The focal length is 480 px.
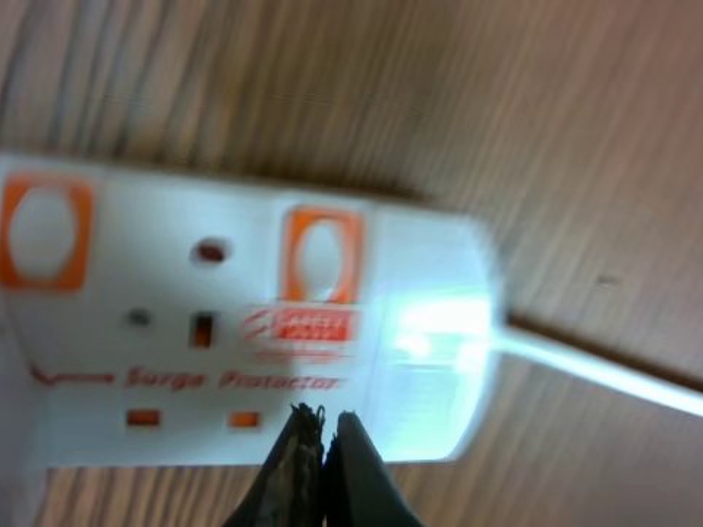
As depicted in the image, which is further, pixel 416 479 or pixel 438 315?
pixel 416 479

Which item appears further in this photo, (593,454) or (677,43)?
(593,454)

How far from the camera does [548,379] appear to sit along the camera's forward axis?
0.175 metres

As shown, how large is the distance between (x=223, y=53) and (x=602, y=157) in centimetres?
12.0

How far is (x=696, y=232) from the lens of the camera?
173mm

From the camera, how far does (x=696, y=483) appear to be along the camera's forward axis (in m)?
0.215

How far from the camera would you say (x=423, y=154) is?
0.138 m

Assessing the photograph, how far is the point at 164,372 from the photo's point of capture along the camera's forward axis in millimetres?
109

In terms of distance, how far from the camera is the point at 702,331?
0.618 feet

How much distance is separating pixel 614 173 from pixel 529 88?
0.141 feet

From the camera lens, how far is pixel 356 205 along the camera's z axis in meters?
0.115

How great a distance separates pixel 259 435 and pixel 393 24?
0.368ft

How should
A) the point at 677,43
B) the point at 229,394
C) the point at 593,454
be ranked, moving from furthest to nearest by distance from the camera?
the point at 593,454 > the point at 677,43 > the point at 229,394

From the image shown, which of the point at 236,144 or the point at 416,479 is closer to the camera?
the point at 236,144

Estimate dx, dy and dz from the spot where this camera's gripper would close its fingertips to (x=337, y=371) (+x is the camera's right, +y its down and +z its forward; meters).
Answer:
(0.000, -0.007, 0.025)

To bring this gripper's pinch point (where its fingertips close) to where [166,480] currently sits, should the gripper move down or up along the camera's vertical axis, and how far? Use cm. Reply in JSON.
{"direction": "down", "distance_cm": 3.3}

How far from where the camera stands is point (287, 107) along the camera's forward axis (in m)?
0.124

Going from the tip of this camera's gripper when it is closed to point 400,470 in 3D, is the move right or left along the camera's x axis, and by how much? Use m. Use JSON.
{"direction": "right", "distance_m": 0.021}

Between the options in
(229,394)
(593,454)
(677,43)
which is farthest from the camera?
(593,454)

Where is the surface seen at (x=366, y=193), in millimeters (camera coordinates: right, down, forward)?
(4, -20, 137)

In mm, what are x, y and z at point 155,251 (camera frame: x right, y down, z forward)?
(-43, -3, 102)

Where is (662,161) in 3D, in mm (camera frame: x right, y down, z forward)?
(103, -34, 160)

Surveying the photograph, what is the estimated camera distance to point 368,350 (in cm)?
12.1

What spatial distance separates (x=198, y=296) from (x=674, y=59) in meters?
0.159

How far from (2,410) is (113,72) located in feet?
0.267

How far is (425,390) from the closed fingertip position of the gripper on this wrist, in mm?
43

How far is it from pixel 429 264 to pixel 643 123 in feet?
0.303
